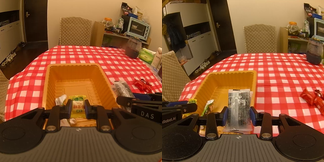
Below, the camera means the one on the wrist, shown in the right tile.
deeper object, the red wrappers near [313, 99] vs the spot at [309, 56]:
spot at [309, 56]
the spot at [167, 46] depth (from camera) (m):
1.555
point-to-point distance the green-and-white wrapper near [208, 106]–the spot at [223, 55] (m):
2.917
